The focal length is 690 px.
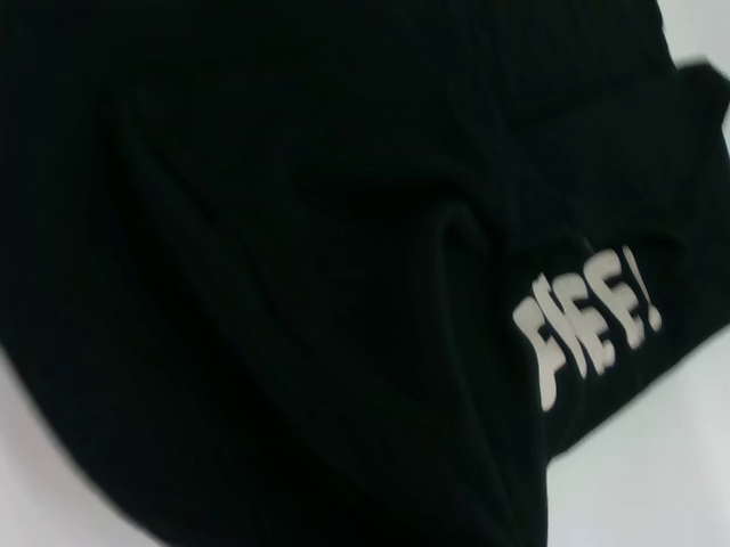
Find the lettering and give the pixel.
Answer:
(587, 326)

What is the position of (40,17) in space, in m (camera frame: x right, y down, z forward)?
(-0.101, -0.083, 0.224)

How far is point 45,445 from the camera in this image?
198 millimetres

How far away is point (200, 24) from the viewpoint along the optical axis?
0.860ft

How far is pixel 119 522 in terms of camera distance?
8.08 inches

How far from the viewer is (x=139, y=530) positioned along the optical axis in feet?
0.684

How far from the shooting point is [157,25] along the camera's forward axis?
0.822ft

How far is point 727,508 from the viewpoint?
16.86 inches

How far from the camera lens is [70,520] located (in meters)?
0.197

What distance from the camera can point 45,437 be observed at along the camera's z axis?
19.8 centimetres

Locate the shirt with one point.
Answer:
[286, 262]
